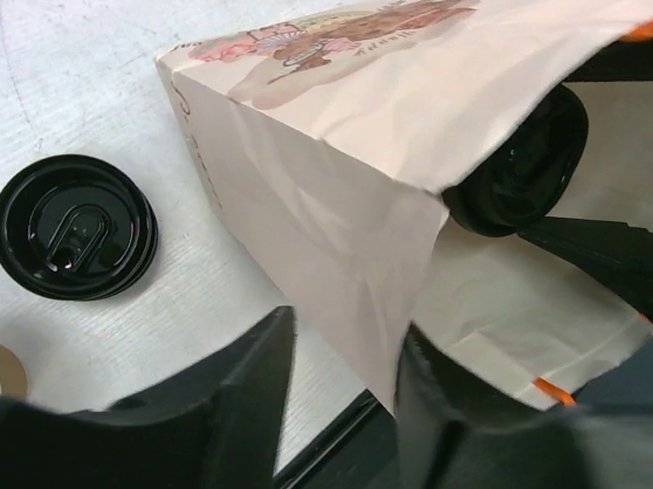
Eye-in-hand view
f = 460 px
Coming at the brown cup carrier from the side opposite the gripper: is that from the left or right in the image?
Answer:
Left.
In the camera's view, would moving the gripper a little to the right bring it sideways nearer to the black lid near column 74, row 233?
Answer:
No.
From the camera's view, if a tape measure were pulled out from the brown cup carrier to reach the gripper, which way would it extend, left or right?
Answer:
Right.
With the camera's rightward direction counted as positive, is the sideways correction the gripper needs to line up with the black lid positive or negative?
Answer:
Negative.
